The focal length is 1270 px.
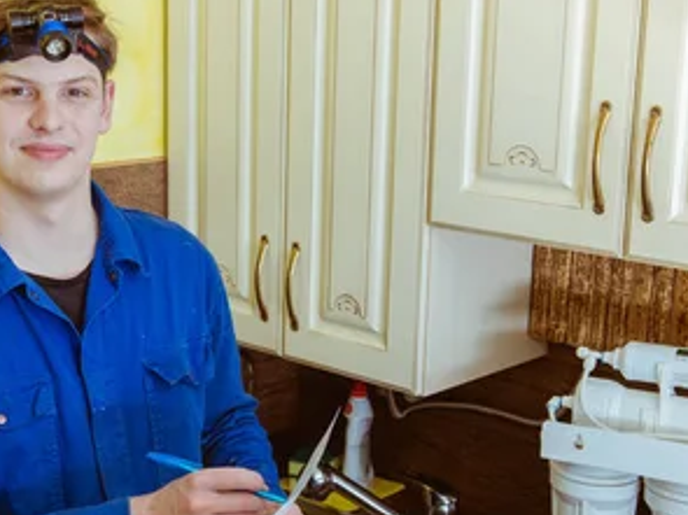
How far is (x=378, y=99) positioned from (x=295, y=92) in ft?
0.59

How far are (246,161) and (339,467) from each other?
63 cm

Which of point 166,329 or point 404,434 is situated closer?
point 166,329

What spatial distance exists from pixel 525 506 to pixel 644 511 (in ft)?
0.72

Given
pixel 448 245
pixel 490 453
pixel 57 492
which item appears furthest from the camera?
pixel 490 453

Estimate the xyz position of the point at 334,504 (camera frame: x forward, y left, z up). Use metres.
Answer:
(2.27, 0.02, -0.44)

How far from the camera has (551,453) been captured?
1.77 meters

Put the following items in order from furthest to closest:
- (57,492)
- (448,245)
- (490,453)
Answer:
(490,453) → (448,245) → (57,492)

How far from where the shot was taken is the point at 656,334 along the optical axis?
1.98 metres

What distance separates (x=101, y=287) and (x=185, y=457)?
0.27 metres

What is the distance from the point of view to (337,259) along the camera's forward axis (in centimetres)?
201

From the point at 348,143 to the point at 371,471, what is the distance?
0.73m

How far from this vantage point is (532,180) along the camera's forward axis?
174cm

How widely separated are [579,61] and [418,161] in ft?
0.96

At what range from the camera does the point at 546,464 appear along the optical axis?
7.30ft

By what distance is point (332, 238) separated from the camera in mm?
2012

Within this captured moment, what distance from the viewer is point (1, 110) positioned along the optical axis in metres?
1.60

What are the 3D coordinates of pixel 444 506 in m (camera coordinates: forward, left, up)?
(2.18, -0.17, -0.43)

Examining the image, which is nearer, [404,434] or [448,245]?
[448,245]

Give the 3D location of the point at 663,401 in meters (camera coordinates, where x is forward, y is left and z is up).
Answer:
(1.75, -0.43, -0.19)

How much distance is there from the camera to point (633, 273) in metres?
1.99

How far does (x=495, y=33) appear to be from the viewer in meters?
1.75
